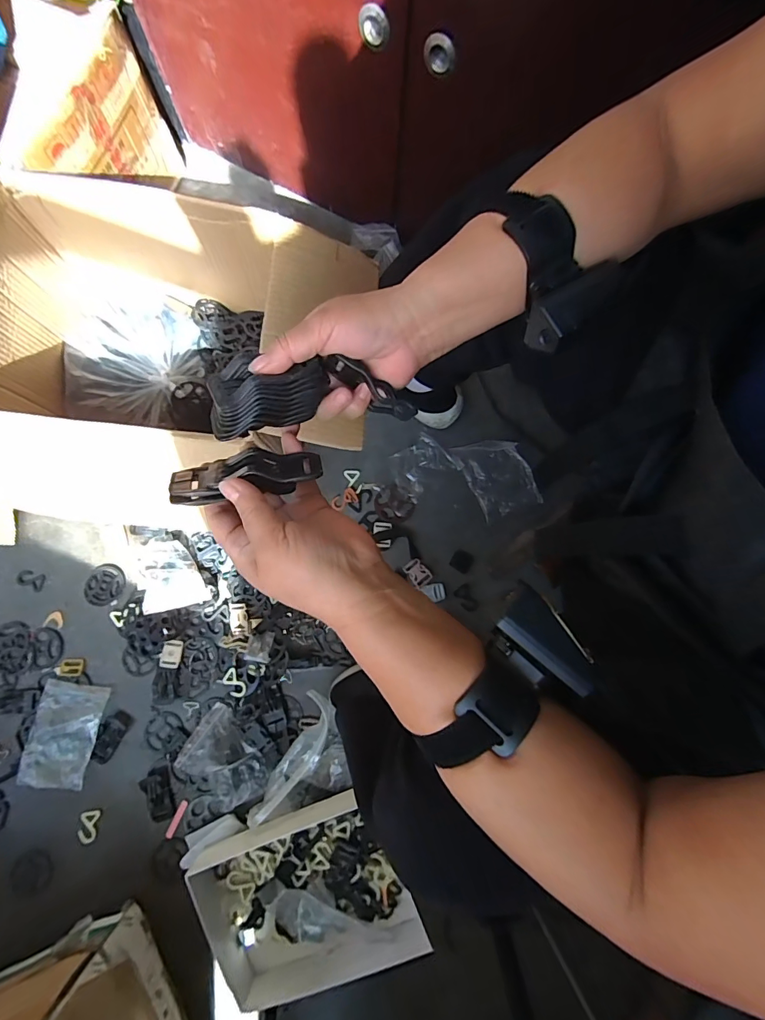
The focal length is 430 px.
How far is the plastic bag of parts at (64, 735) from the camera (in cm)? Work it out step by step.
Opposite edges: (77, 683), (45, 789)
Actual size ≈ 16.7 cm
Size in pixels = √((77 - 45)² + (789 - 683)²) = 111 px
Depth = focal length × actual size / size in pixels = 430 × 16.7 / 111 = 64.7 cm
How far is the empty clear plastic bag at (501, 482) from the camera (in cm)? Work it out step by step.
Opposite edges: (478, 443), (514, 511)
Actual size ≈ 13.4 cm
Size in pixels = √((514 - 478)² + (511 - 443)²) = 77 px
Depth = focal length × actual size / size in pixels = 430 × 13.4 / 77 = 74.8 cm
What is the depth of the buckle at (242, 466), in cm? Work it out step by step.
Opposite edges: (169, 483), (322, 464)
Actual size ≈ 9.9 cm
Size in pixels = √((322 - 169)² + (483 - 464)²) = 154 px
Depth = focal length × actual size / size in pixels = 430 × 9.9 / 154 = 27.6 cm
